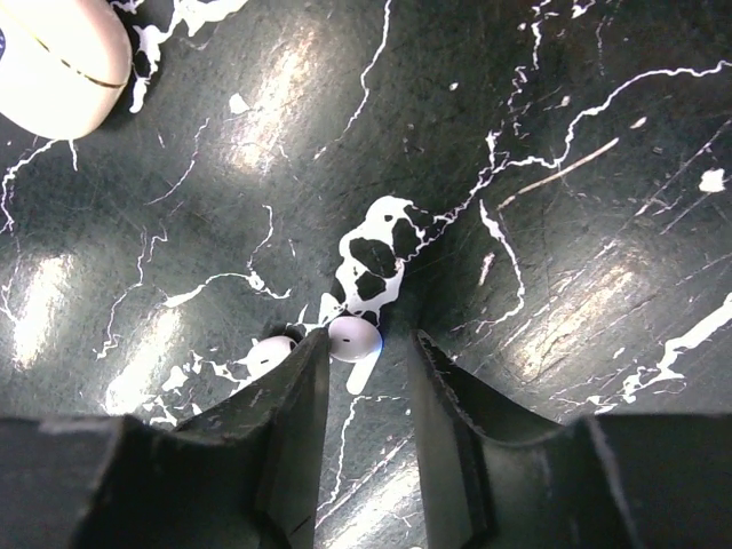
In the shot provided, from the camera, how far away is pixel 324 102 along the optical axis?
0.13 meters

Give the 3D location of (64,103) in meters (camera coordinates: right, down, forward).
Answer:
(-0.084, -0.049, 0.122)

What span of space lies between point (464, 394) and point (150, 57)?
131 mm

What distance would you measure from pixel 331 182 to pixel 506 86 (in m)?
0.06

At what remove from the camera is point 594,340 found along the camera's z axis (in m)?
0.14

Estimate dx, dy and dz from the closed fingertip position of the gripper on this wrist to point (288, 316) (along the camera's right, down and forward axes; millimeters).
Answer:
(-27, -6, 11)

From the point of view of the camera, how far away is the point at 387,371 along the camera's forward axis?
16.2 cm

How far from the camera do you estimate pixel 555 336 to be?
14.6 cm

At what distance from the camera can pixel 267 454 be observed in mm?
74

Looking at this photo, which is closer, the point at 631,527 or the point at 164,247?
the point at 631,527

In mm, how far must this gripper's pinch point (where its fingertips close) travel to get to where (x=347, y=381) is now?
26

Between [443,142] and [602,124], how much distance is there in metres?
0.04

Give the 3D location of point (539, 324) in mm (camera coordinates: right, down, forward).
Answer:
(55, 15, 145)

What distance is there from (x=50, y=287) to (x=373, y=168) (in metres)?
0.14

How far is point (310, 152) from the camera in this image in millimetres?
136

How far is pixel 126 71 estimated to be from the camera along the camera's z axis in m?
0.13

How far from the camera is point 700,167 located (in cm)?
12.0

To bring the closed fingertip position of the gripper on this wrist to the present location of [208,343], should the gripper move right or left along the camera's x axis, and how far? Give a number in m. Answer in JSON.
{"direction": "left", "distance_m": 0.060}

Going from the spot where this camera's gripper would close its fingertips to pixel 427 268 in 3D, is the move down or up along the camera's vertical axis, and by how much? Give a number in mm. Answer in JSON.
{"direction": "up", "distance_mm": 23}

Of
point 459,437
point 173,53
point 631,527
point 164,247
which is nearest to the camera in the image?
point 631,527

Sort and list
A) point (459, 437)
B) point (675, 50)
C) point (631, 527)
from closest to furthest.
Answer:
point (631, 527) < point (459, 437) < point (675, 50)

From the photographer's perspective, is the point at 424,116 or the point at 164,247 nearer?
the point at 424,116

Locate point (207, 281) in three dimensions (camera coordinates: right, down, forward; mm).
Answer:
(-58, 1, 160)

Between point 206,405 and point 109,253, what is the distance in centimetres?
7.0

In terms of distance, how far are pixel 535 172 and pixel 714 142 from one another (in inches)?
1.79

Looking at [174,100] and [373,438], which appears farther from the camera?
[373,438]

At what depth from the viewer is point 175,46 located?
13.1cm
